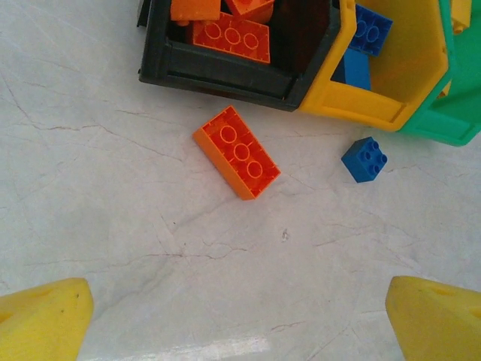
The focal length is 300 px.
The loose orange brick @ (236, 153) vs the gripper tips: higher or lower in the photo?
higher
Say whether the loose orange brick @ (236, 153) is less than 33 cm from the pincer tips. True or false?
true
